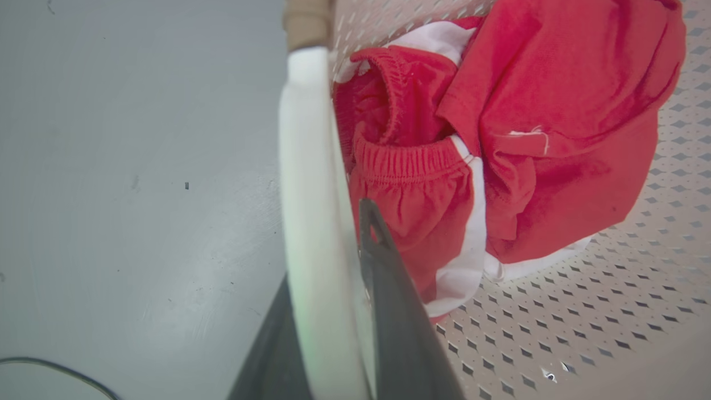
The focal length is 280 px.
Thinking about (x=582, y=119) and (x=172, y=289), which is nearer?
(x=582, y=119)

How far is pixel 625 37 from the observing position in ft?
0.636

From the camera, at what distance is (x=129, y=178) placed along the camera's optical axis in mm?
404

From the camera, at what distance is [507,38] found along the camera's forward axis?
19.8 centimetres

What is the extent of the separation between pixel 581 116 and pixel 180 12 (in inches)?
20.61

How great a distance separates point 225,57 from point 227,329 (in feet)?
1.384

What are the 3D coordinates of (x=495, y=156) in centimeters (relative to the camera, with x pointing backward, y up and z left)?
(-19.1, 3.0, -9.7)

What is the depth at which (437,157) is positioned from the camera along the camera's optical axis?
17.8 centimetres

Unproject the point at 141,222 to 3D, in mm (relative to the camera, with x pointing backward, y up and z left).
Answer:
(-409, -34, 320)

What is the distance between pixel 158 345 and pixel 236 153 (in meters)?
0.320

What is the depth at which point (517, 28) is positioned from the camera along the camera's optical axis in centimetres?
19.7

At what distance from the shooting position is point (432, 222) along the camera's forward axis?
7.07 inches

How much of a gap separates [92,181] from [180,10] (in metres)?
0.289

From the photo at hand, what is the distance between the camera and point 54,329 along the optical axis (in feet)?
1.334

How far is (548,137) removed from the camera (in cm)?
19.4

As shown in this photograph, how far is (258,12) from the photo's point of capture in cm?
40.9

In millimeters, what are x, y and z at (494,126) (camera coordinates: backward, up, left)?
(-192, 52, -97)

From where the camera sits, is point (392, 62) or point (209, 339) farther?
point (209, 339)

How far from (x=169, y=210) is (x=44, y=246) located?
202mm

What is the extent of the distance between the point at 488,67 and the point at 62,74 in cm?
58.1
